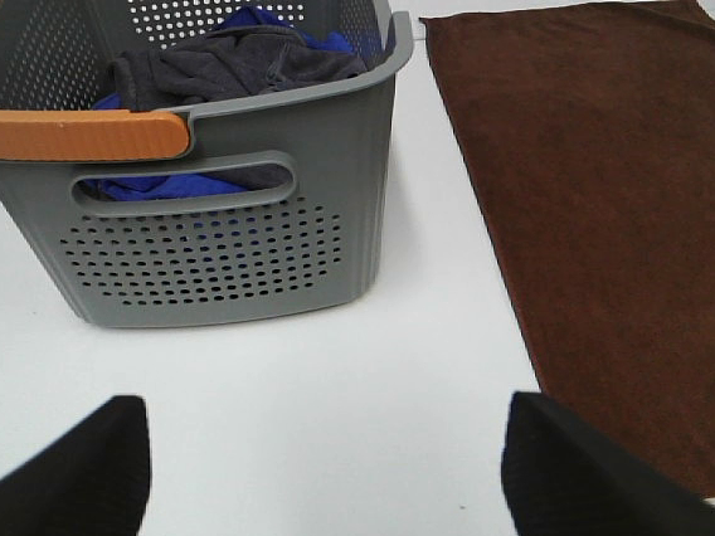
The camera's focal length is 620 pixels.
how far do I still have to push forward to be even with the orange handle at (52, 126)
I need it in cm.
Around 20.9 centimetres to go.

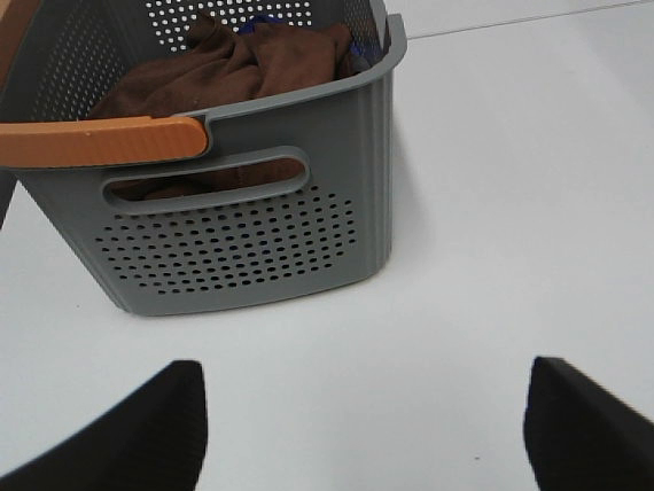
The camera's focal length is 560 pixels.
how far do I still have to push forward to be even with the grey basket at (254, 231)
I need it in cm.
Around 26.0 centimetres to go.

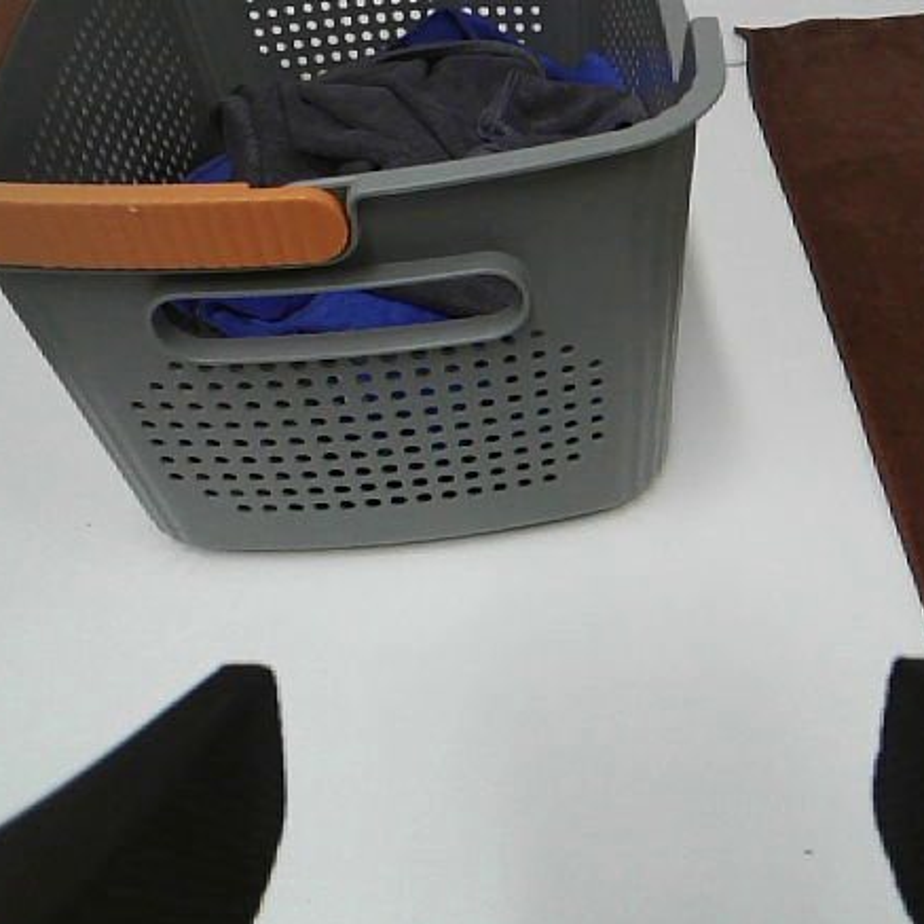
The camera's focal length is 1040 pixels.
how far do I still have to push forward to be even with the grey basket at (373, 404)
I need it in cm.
Around 25.9 centimetres to go.

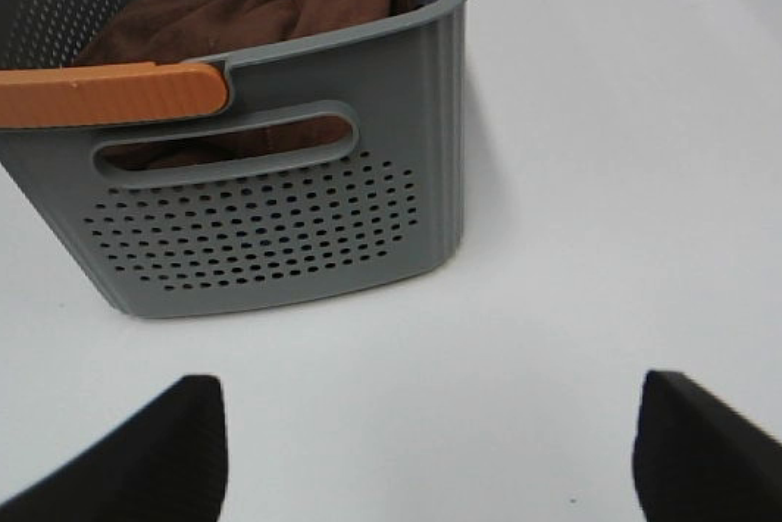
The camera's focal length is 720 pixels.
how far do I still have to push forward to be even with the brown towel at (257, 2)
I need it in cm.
Around 41.7 centimetres to go.

